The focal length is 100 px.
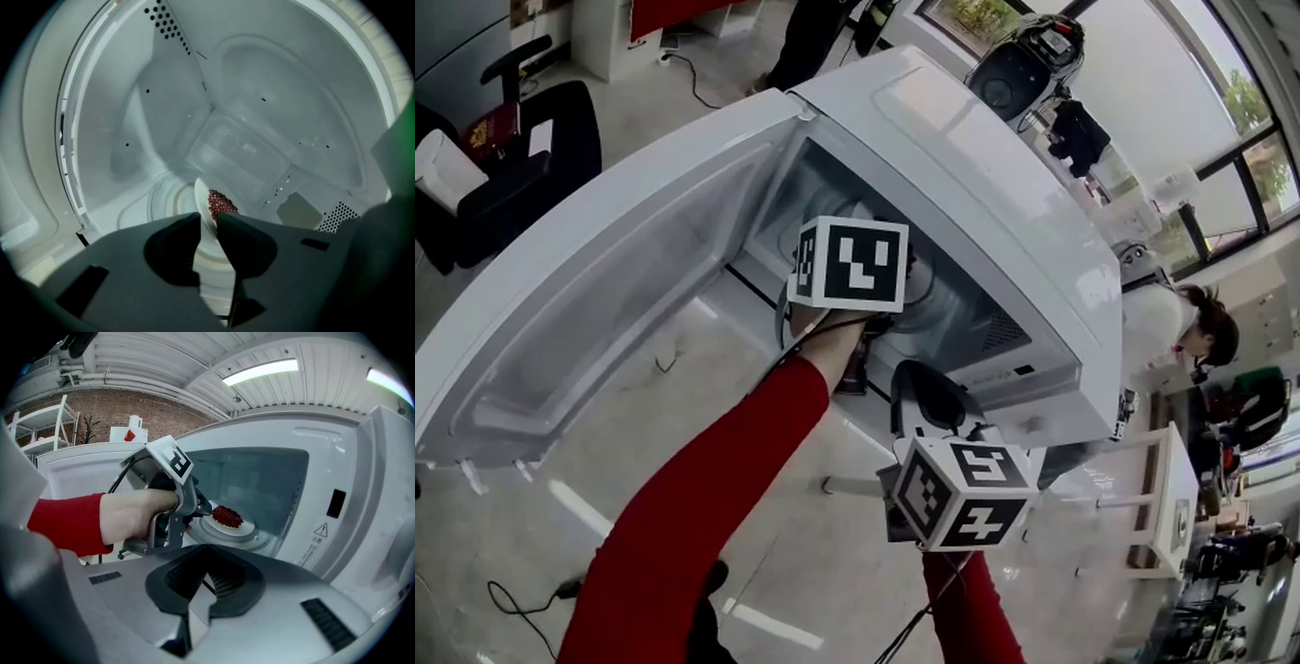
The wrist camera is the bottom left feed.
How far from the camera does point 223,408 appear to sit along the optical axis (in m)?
2.153

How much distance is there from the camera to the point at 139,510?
0.333 ft

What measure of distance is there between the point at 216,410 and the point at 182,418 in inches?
30.78

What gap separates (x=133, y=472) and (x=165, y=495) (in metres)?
0.076

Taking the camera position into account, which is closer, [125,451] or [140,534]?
[140,534]

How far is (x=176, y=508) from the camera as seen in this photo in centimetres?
12.3

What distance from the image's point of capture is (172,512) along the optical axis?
0.121 metres

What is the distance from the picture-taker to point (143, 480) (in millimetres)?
153

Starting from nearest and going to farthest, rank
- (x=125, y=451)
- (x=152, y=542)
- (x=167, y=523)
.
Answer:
(x=152, y=542) < (x=167, y=523) < (x=125, y=451)

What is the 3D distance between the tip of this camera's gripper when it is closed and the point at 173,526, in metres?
0.042

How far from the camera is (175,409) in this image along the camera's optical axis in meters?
1.619

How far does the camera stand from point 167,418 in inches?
63.54

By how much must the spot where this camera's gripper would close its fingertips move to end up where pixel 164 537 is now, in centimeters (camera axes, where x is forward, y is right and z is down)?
(0.9, -4.9, 0.1)

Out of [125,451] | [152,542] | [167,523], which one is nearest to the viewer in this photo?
[152,542]

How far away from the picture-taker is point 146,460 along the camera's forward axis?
112 mm

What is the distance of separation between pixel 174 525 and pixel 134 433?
4.867 ft

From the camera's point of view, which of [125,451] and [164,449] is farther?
[125,451]

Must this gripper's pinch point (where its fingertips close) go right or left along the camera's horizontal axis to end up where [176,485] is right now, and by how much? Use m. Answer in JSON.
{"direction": "left", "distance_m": 0.032}

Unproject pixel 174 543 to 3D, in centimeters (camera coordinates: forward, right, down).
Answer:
(11.7, -4.3, 6.3)

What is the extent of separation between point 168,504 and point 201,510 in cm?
7.0

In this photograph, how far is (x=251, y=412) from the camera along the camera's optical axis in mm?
1976

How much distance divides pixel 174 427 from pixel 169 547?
2327 millimetres

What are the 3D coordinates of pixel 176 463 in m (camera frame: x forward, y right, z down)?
(0.128, -0.043, -0.044)

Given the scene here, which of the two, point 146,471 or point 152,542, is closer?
point 152,542

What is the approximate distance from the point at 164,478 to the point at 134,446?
11.9cm

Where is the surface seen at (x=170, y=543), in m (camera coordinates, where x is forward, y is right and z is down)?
(0.111, -0.047, 0.060)
